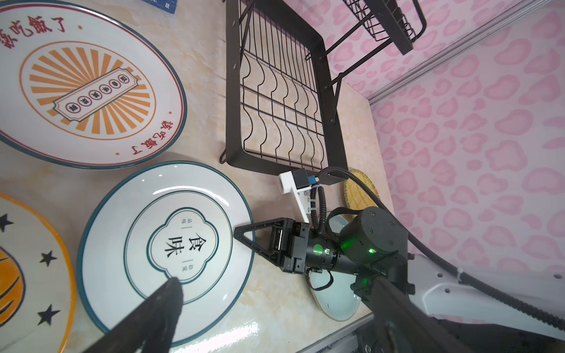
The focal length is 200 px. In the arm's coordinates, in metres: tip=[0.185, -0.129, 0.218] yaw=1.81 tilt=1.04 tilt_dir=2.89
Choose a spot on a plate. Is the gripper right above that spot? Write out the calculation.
Plate: at (165, 250)
Where the gripper would land: (165, 277)
Error right in the image ≈ -0.006 m
Error up in the image ≈ 0.028 m
Image right, in the arm's axes = (cos(yaw), sin(yaw)) = (cos(1.81), sin(1.81)) = (-0.237, 0.972)
Image up, in the arm's axes = (-sin(yaw), cos(yaw)) = (-0.972, -0.237)
Move = error right * image right + error up * image up = -0.006 * (-0.237, 0.972) + 0.028 * (-0.972, -0.237) = (-0.026, -0.012) m
New position = tip + move = (0.185, -0.129) + (-0.026, -0.012) = (0.159, -0.141) m
Distance to move = sqrt((-0.026)^2 + (-0.012)^2) = 0.029 m
Lined up (within 0.02 m)? 0.029 >= 0.02, so no
